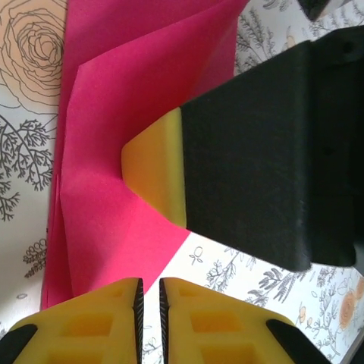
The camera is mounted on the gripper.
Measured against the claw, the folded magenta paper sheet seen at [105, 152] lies left.
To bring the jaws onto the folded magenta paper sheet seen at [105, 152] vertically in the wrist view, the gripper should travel 3 centimetres up.
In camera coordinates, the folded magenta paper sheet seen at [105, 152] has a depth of 11 centimetres.
